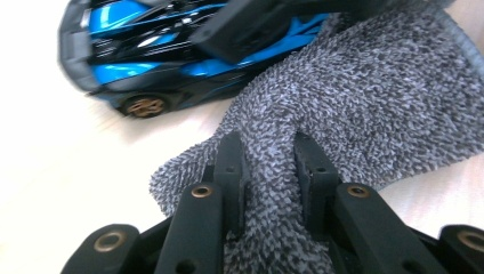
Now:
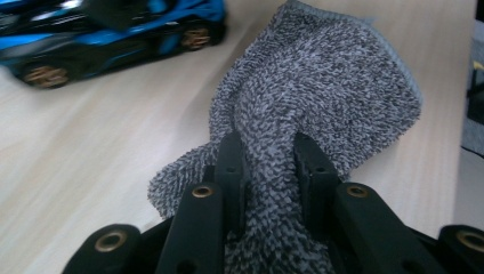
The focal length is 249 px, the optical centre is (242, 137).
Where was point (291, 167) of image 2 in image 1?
moved
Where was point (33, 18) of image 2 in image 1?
[139, 45]
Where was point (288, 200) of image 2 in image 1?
moved
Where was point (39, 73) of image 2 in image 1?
[138, 105]
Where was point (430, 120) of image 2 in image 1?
out of view
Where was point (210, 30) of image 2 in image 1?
hidden
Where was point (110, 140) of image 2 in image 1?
hidden
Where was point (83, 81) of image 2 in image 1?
[178, 111]
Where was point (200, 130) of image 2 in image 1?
hidden
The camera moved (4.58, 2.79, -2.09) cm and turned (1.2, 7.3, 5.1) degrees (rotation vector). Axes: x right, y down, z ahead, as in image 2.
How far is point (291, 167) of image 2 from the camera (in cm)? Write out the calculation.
Same point in image 1: it moved, so can't triangulate
Depth ≈ 8.4 cm
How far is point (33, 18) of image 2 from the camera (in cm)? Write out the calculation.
Same point in image 1: (139, 45)
Lens distortion: small
Without the rotation = (139, 45) rotated by (-1.2, -7.3, -5.1) degrees = (92, 57)
Disparity in x = 92 − 33 = 59 px
Pixels from centre = 92 − 242 = -150 px
Depth = (focal length × move right − pixels from centre × move ahead) / disparity = (249 × 4.58 − (-150) × (-2.09)) / 59 = (1140.42 − 313.5) / 59 = 826.92 / 59 = 14.0 cm
